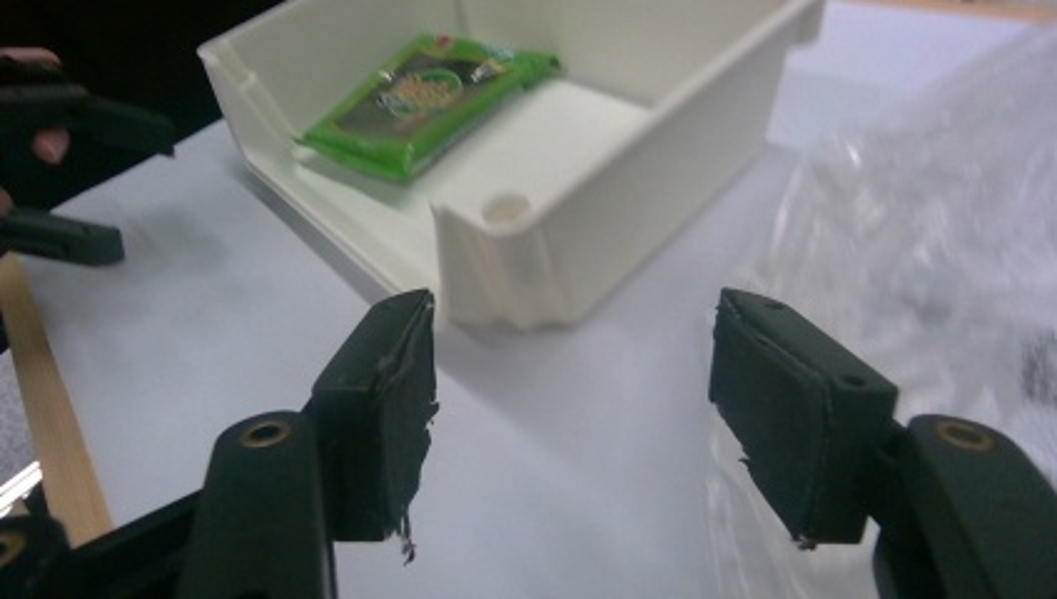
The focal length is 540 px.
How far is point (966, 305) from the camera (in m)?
0.200
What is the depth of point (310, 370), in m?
0.254
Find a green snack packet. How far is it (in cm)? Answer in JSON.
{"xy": [417, 88], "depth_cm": 36.0}
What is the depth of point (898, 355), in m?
0.196
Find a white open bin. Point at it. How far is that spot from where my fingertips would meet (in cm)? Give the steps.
Where the fingertips would meet: pixel (570, 330), depth ~ 11.2 cm
White open bin: pixel (524, 235), depth ~ 16.7 cm
Forward = object depth - fingertip depth = 16.7 - 11.2 = 5.5 cm
Right of the fingertips ~ -1.0 cm
Down from the fingertips ~ -2.6 cm
Straight-line distance = sqrt(forward**2 + right**2 + down**2) = sqrt(5.5**2 + (-1.0)**2 + (-2.6)**2) = 6.2 cm
